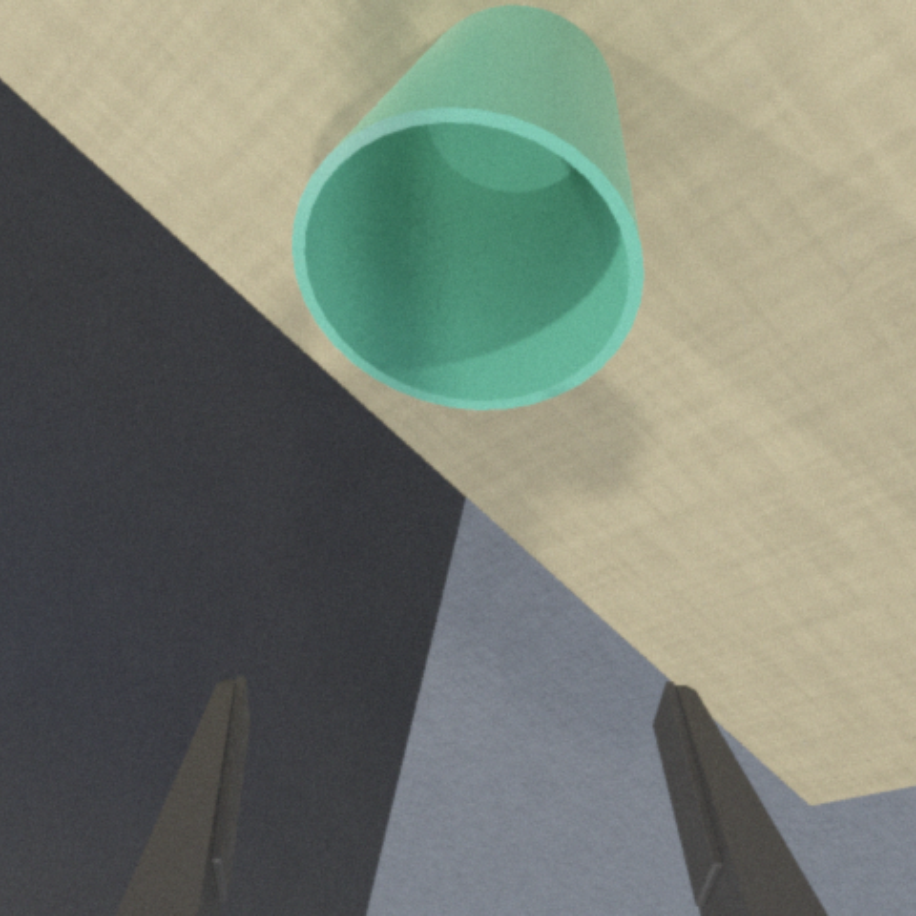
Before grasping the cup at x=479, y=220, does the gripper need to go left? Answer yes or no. no
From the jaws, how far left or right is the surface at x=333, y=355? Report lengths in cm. 3 cm left
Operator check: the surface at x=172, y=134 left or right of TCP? left
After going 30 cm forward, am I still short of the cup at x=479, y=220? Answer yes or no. no
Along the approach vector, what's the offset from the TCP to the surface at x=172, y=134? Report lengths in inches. about 9 in
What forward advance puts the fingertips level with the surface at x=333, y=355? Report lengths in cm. about 22 cm
